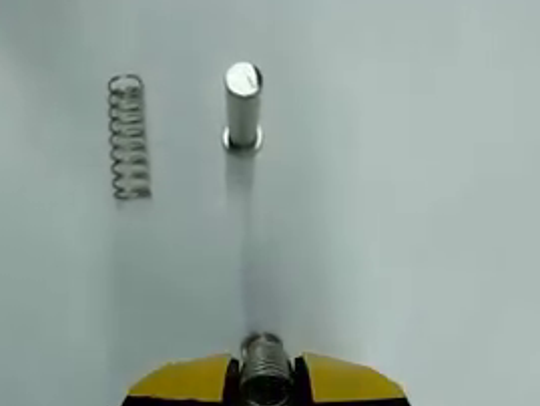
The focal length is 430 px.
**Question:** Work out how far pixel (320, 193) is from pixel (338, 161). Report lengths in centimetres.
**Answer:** Around 1.6 centimetres, point to point.

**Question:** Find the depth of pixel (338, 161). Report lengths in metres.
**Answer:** It's about 0.178 metres away.

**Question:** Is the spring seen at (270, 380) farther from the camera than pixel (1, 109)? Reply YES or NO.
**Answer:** NO.

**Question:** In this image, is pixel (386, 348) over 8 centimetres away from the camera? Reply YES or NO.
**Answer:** YES.

